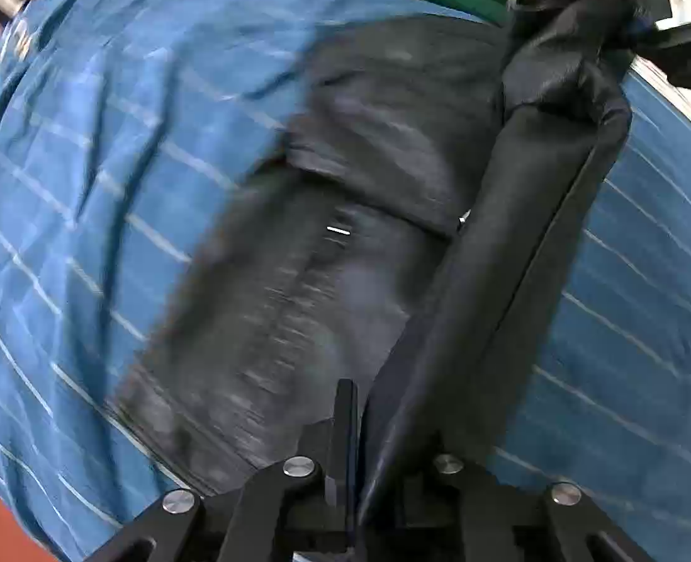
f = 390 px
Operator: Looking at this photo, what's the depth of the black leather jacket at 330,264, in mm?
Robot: 244 mm.
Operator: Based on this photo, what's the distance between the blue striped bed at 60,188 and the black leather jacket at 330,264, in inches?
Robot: 10.7 in.
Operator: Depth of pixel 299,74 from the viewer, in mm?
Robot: 298 mm.
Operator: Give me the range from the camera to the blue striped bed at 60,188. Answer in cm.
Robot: 28.1 cm.
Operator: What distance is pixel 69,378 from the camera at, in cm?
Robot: 23.1 cm.
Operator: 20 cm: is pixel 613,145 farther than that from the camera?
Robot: No.
